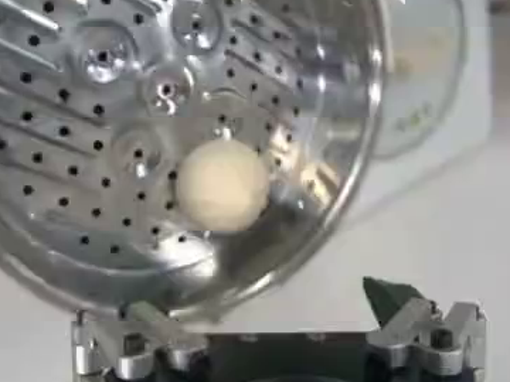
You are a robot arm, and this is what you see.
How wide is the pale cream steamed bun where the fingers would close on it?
~0.068 m
